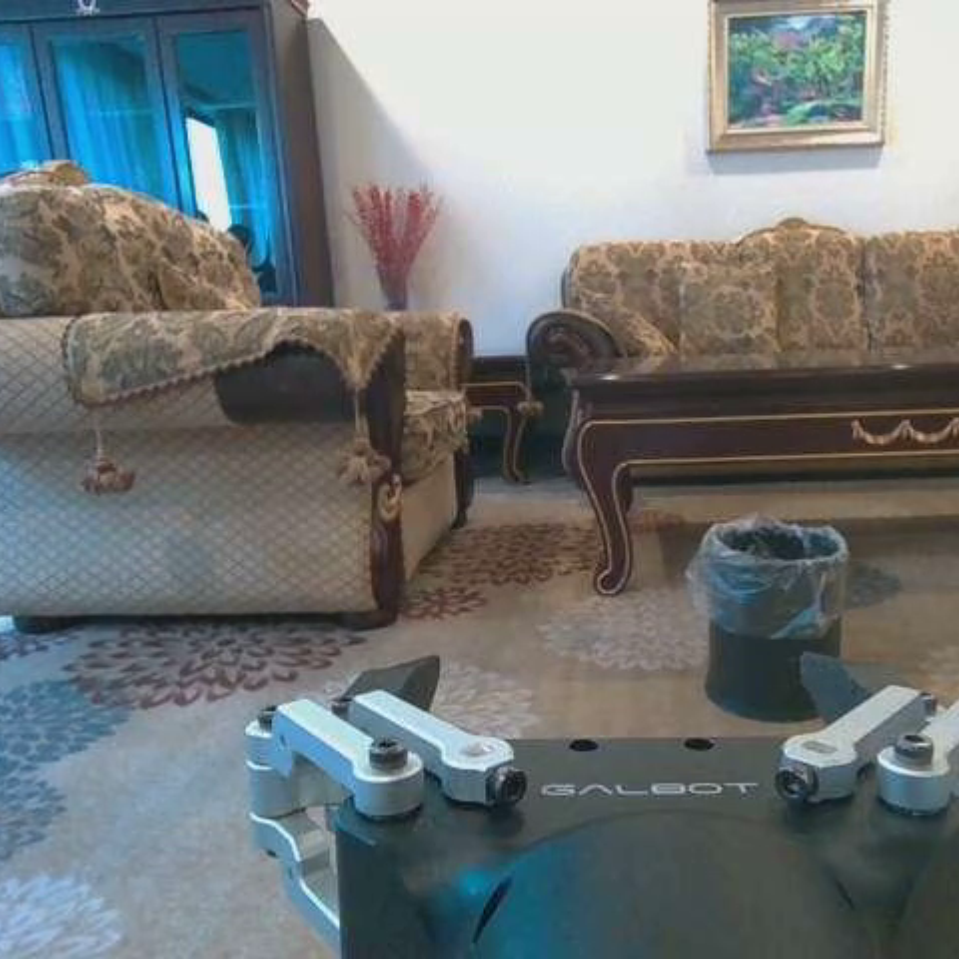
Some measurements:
* **measured depth of the trash bin @ [768, 578]:** 119.4 centimeters.
* **object width the trash bin @ [768, 578]:** 21.0 centimeters.
* **length of the trash bin @ [768, 578]:** 34.8 centimeters.
